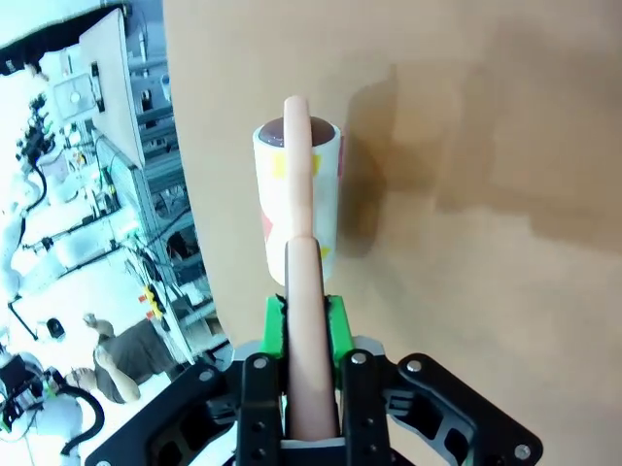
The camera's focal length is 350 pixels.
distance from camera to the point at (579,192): 119mm.
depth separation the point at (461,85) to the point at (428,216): 47mm.
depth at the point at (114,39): 962mm.
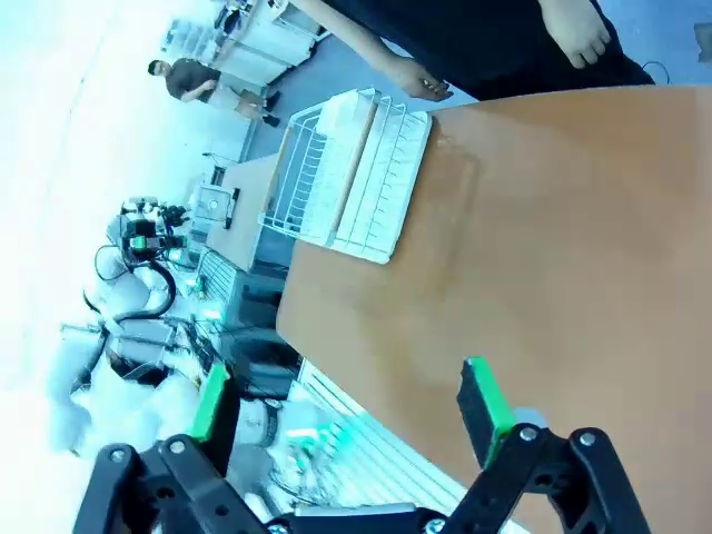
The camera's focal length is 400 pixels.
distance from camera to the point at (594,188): 447mm.
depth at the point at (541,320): 480mm.
